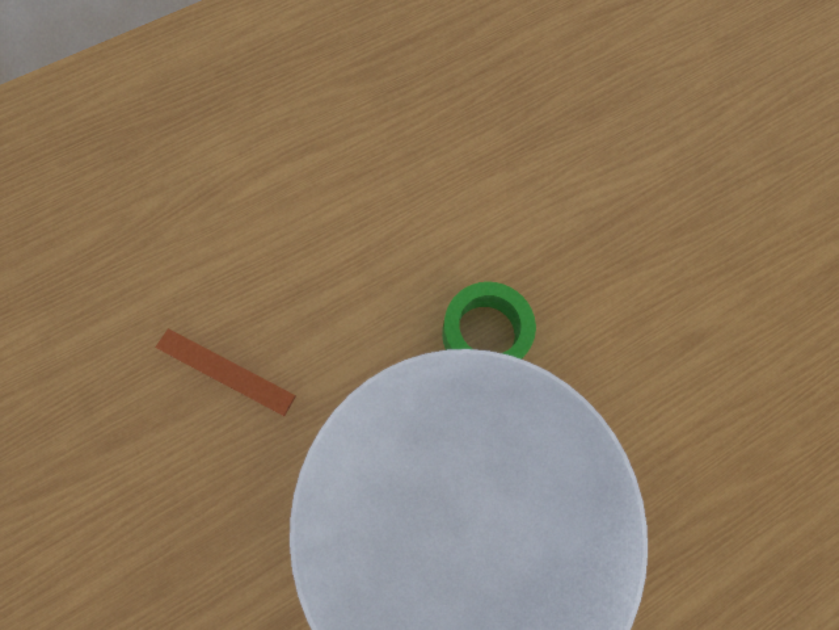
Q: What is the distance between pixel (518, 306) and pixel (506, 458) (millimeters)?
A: 77
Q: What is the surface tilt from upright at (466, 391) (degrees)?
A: 35
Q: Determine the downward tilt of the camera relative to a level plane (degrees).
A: 72
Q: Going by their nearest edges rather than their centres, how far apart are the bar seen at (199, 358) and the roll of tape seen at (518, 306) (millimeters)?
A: 83
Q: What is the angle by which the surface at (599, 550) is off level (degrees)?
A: 62
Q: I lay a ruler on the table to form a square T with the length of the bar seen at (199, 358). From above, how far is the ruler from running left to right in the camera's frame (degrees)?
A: 66
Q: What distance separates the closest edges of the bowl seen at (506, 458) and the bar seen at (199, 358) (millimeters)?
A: 45
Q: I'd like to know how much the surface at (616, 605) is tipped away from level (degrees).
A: 83
